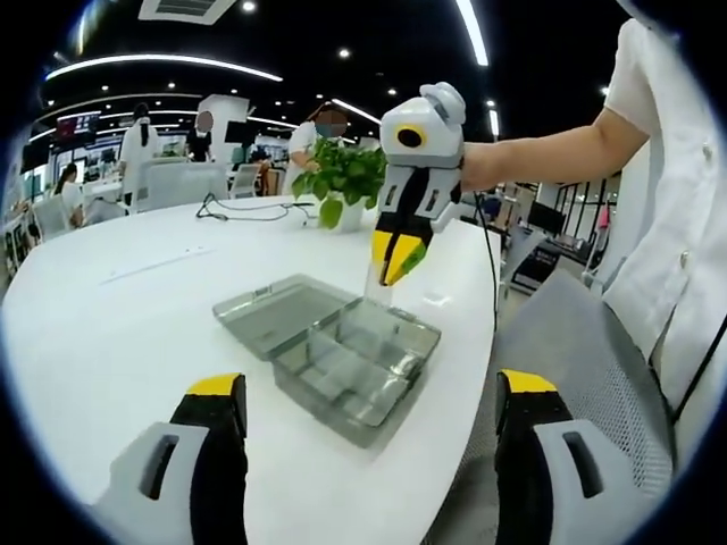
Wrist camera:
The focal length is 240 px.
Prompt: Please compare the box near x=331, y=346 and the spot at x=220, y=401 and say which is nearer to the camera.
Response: spot at x=220, y=401

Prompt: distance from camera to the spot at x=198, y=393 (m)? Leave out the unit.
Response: 0.070

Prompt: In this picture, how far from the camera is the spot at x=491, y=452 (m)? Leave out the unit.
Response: 0.167

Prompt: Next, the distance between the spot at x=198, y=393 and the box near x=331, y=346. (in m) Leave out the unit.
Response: 0.157

